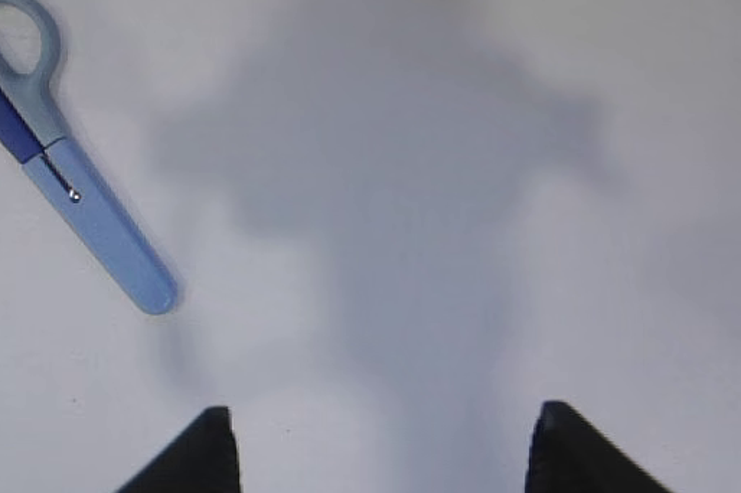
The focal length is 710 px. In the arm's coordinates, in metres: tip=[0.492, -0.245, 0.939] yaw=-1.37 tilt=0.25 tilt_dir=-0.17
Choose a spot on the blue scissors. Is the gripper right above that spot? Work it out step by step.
Blue scissors: at (18, 111)
Spot straight below the gripper: (337, 269)
Error right in the picture ≈ -0.108 m
Error up in the picture ≈ 0.057 m
Picture right, in the arm's axes = (cos(yaw), sin(yaw)) = (cos(-1.37), sin(-1.37)) = (0.199, -0.980)
Picture up, in the arm's axes = (-sin(yaw), cos(yaw)) = (0.980, 0.199)
Move = error right × picture right + error up × picture up = -0.108 × (0.199, -0.980) + 0.057 × (0.980, 0.199) = (0.034, 0.117) m
New position = tip + move = (0.492, -0.245) + (0.034, 0.117) = (0.526, -0.128) m
Length of the move = √(0.034² + 0.117²) = 0.122 m
Lined up (within 0.02 m)? 0.122 ≥ 0.02, so no
